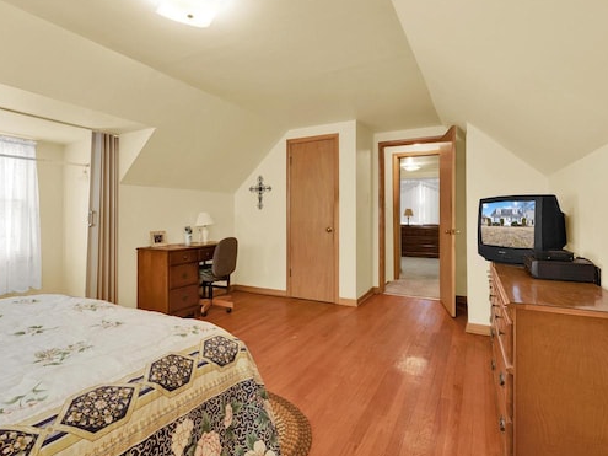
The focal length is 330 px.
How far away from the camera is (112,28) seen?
1.99 m

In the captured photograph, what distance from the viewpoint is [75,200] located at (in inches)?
143

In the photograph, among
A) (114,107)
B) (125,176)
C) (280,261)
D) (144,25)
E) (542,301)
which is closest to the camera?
(542,301)

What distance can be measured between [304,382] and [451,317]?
2.25 m

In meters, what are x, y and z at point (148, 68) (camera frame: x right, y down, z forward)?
(-1.29, -1.32, 2.57)

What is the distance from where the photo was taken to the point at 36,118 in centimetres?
278

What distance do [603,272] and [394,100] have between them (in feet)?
7.96

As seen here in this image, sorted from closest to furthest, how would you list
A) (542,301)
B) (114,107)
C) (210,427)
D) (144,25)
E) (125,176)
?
(210,427)
(542,301)
(144,25)
(114,107)
(125,176)

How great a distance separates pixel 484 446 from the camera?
1784 mm

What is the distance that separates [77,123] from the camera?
3013 mm

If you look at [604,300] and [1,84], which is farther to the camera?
[1,84]

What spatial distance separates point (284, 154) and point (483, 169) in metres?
2.54

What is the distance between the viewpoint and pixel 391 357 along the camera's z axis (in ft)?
9.27

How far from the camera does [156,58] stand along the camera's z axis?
2.42 m

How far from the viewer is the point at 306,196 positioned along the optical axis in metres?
4.61

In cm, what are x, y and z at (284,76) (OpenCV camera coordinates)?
(-18, -134, 288)

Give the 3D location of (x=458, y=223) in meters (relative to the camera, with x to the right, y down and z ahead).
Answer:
(1.96, -0.07, 4.41)

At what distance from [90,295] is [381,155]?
13.7ft

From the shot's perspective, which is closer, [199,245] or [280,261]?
[199,245]

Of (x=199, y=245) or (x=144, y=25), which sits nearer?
(x=144, y=25)

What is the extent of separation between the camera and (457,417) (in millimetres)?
2020

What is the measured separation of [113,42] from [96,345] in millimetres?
2059

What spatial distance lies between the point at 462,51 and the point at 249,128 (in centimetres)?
290
